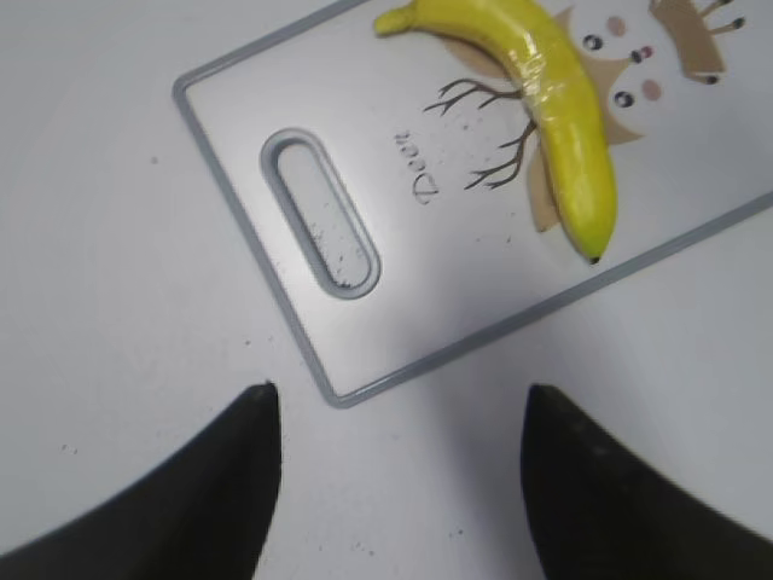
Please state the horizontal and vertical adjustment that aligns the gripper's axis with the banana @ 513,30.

right: 6.3 centimetres / up: 8.1 centimetres

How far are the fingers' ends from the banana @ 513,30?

26.5 centimetres

